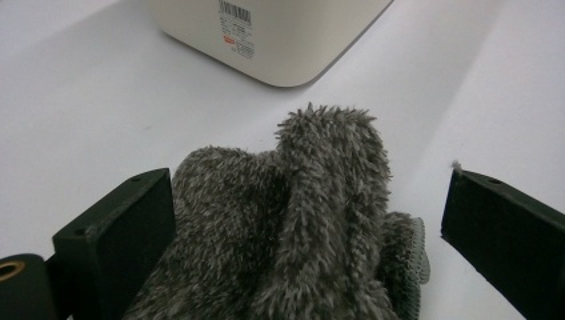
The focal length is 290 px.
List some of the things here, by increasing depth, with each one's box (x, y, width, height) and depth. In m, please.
- gray fluffy cloth: [125, 105, 304, 215], 0.075 m
- white plastic bin: [149, 0, 241, 87], 0.180 m

